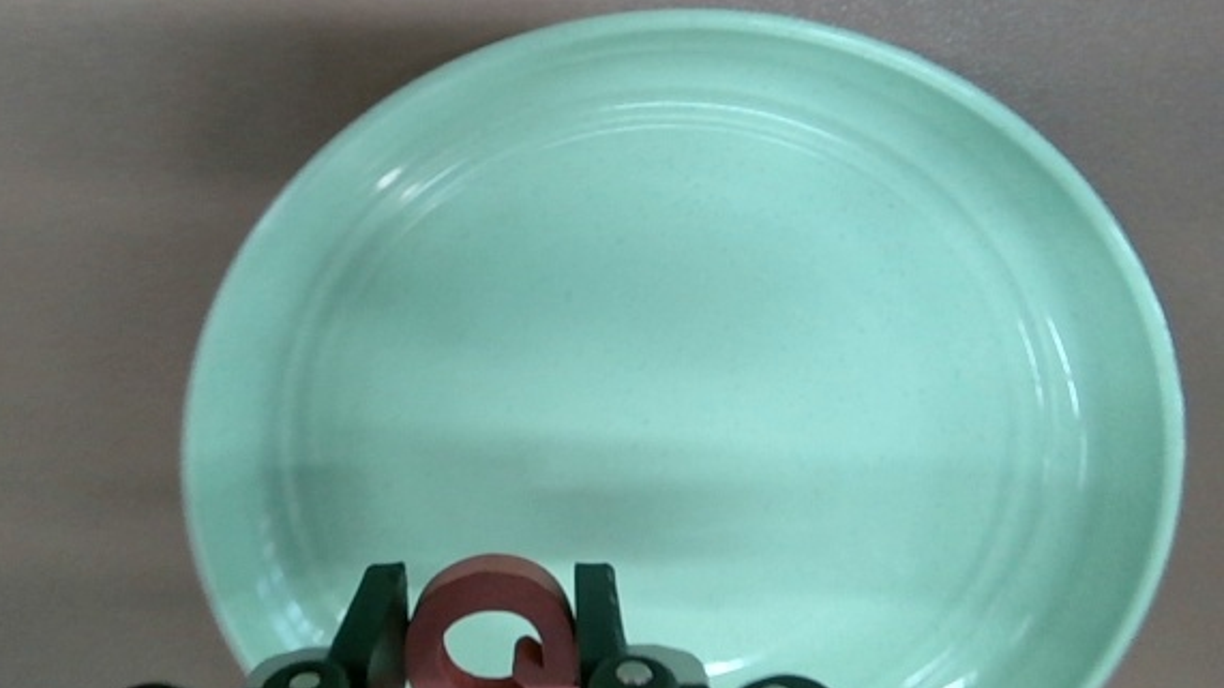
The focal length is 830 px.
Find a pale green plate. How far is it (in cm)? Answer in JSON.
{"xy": [710, 326], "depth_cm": 17.7}
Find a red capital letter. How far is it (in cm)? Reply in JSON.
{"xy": [489, 650], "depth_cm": 19.9}
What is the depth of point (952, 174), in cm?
15.6
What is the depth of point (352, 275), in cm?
17.1
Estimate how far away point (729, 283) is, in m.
0.174
